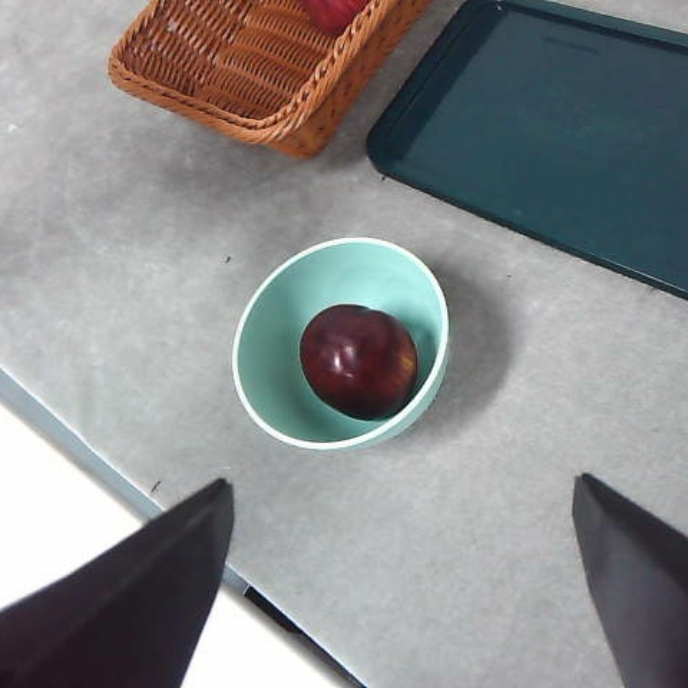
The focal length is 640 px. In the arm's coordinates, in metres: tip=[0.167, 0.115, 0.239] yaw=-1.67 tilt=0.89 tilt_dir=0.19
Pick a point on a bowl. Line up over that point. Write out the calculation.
Bowl: pixel (274, 346)
Going straight down, the gripper lands at: (550, 605)
Gap right in the image ≈ -0.136 m
Gap up in the image ≈ 0.135 m
Image right, in the arm's axes = (cos(yaw), sin(yaw)) = (cos(-1.67), sin(-1.67)) = (-0.099, -0.995)
Image up, in the arm's axes = (-sin(yaw), cos(yaw)) = (0.995, -0.099)
Move = gap right * image right + gap up * image up = -0.136 * (-0.099, -0.995) + 0.135 * (0.995, -0.099) = (0.148, 0.122) m
New position = tip + move = (0.167, 0.115) + (0.148, 0.122) = (0.315, 0.237) m
Length of the move = sqrt(0.148^2 + 0.122^2) = 0.192 m
Lined up before moving (within 0.02 m)? 0.192 >= 0.02, so no
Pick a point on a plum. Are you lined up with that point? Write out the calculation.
Plum: pixel (359, 360)
Going straight down, the gripper lands at: (550, 605)
Gap right in the image ≈ -0.077 m
Gap up in the image ≈ 0.111 m
Image right, in the arm's axes = (cos(yaw), sin(yaw)) = (cos(-1.67), sin(-1.67)) = (-0.099, -0.995)
Image up, in the arm's axes = (-sin(yaw), cos(yaw)) = (0.995, -0.099)
Move = gap right * image right + gap up * image up = -0.077 * (-0.099, -0.995) + 0.111 * (0.995, -0.099) = (0.118, 0.066) m
New position = tip + move = (0.167, 0.115) + (0.118, 0.066) = (0.285, 0.181) m
Length of the move = sqrt(0.118^2 + 0.066^2) = 0.135 m
Lined up (within 0.02 m)? 0.135 >= 0.02, so no
